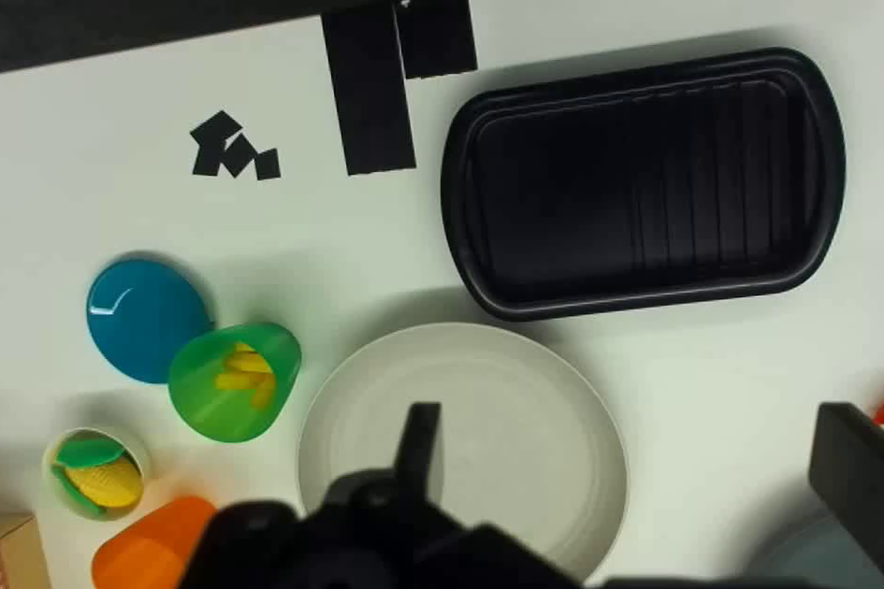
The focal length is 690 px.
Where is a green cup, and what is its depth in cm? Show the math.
Position in the image: (195, 380)
Edges: (227, 328), (246, 441)
Apparent size = √((246 - 227)² + (441 - 328)²) = 115 px
Real size ≈ 8.1 cm
Depth = focal length × real size / apparent size = 690 × 8.1 / 115 = 48.6 cm
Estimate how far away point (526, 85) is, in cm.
45.1
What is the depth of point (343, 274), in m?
0.504
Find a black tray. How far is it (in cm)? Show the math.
Position in the image: (563, 207)
Edges: (442, 216), (846, 161)
Apparent size = √((846 - 442)² + (216 - 161)²) = 408 px
Real size ≈ 26.1 cm
Depth = focal length × real size / apparent size = 690 × 26.1 / 408 = 44.1 cm
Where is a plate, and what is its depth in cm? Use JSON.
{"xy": [535, 402], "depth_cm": 51.2}
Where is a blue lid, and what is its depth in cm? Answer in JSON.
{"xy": [143, 318], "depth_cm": 52.6}
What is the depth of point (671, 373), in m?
0.506
